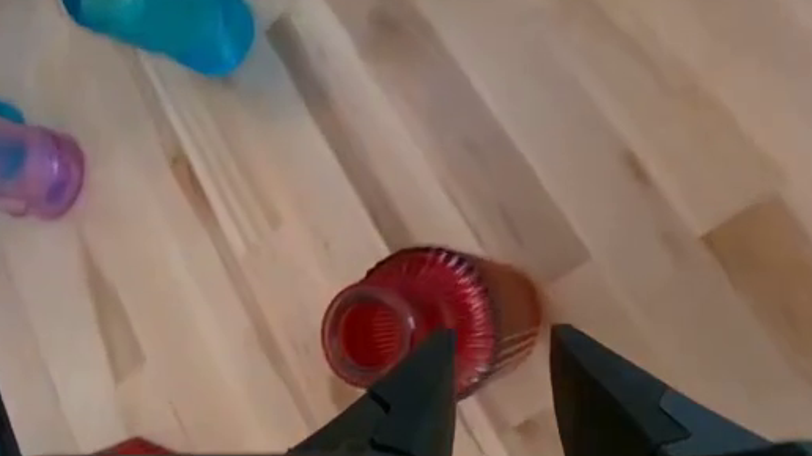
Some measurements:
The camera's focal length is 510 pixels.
If the image were rotated 90 degrees clockwise, would the blue vase at (181, 16) be above or below the ribbed red vase at (430, 290)?
Options: above | below
above
Is the claim 'the ribbed red vase at (430, 290) is nearer the camera than the blue vase at (181, 16)' true?
Options: no | yes
yes
Adding atmospheric haze in post, where far objects fade toward gray, which of the ribbed red vase at (430, 290) or the blue vase at (181, 16) would keep more of its original color?
Options: the ribbed red vase | the blue vase
the ribbed red vase
Suppose the blue vase at (181, 16) and the ribbed red vase at (430, 290) trade spots. Would the blue vase at (181, 16) then be the one farther right in the image?
Options: yes | no
yes
Looking from the bottom of the picture upward, is the blue vase at (181, 16) seen earlier than the ribbed red vase at (430, 290)?
Options: no | yes
no
